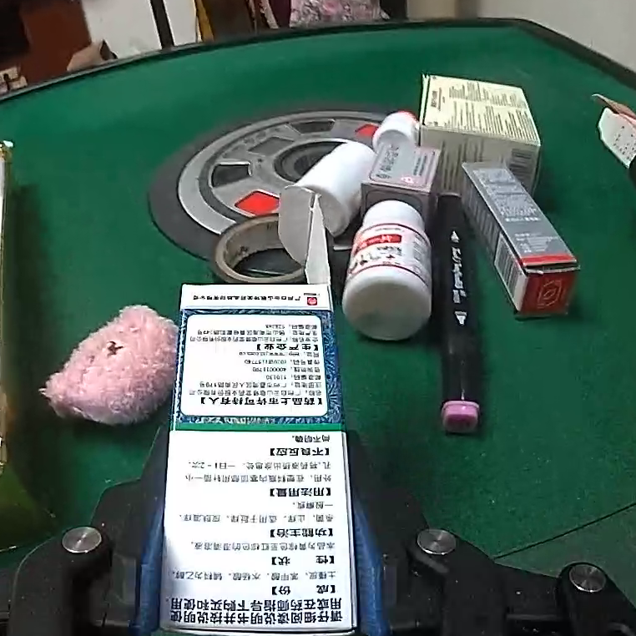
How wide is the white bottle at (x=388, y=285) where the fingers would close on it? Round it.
3 cm
